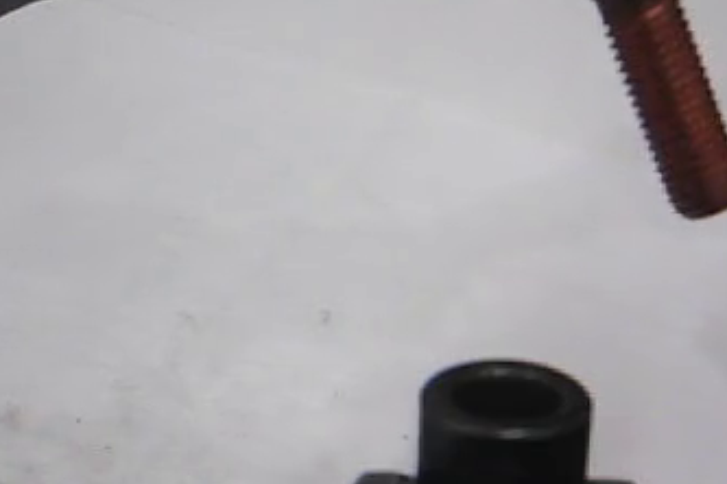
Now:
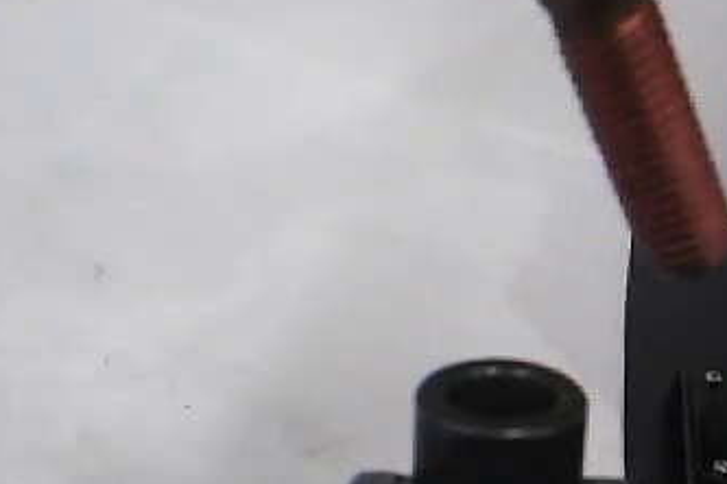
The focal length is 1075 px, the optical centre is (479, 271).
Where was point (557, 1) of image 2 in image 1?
moved
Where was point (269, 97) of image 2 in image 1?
[468, 158]
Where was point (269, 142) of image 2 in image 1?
[470, 200]
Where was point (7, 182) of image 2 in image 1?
[245, 237]
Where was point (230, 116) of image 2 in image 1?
[434, 177]
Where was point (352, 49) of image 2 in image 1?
[544, 111]
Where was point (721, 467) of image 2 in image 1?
out of view
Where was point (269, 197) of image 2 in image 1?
[471, 250]
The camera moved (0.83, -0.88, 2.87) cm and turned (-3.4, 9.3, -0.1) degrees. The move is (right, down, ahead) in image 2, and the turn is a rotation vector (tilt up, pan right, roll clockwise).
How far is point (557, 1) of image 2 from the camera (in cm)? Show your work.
Same point in image 1: it moved, so can't triangulate
Depth by eye ≈ 9.4 cm
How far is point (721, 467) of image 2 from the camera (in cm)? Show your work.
Same point in image 1: out of view, so can't triangulate
Depth by eye ≈ 46.4 cm
